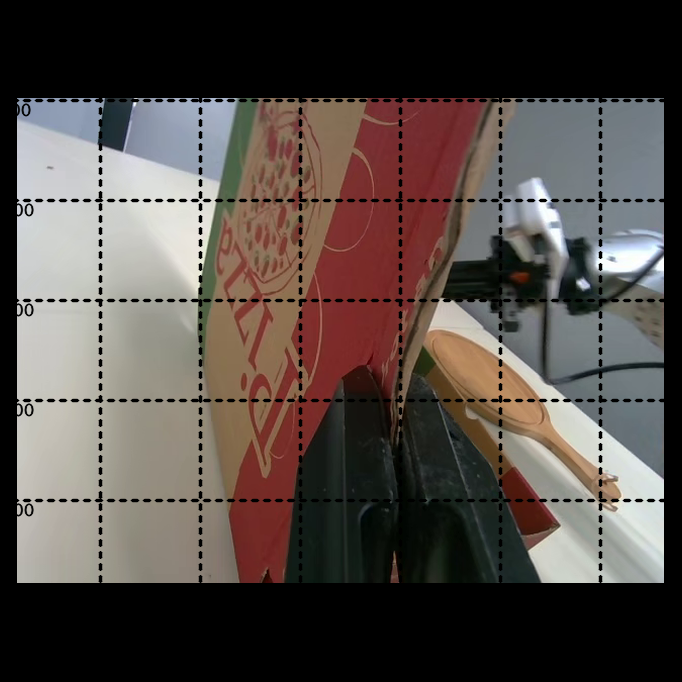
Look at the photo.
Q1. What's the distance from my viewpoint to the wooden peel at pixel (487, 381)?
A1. about 54.0 cm

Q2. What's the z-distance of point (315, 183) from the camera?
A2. about 14.2 cm

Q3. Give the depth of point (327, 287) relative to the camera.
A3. about 12.5 cm

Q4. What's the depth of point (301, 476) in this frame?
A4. about 6.4 cm

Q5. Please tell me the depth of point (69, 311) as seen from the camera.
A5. about 28.4 cm

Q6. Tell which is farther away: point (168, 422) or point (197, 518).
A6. point (168, 422)

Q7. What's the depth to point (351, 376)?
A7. about 8.4 cm

